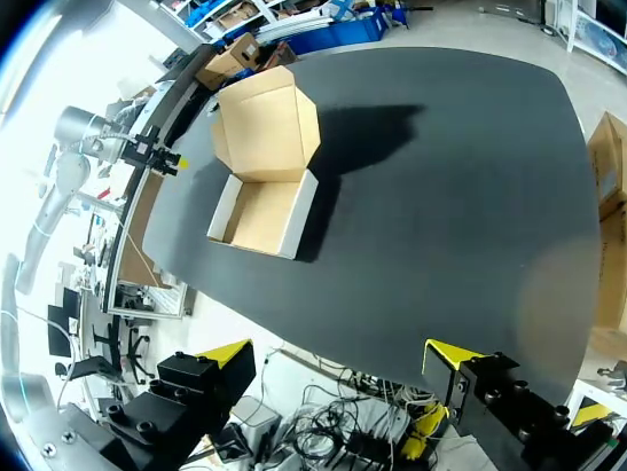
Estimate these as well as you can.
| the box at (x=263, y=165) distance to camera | 17 inches. |
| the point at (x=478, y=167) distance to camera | 12 inches. |
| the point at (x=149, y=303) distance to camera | 79 inches. |
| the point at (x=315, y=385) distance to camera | 37 inches. |
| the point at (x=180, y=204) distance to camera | 26 inches. |
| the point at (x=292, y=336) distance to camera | 14 inches. |
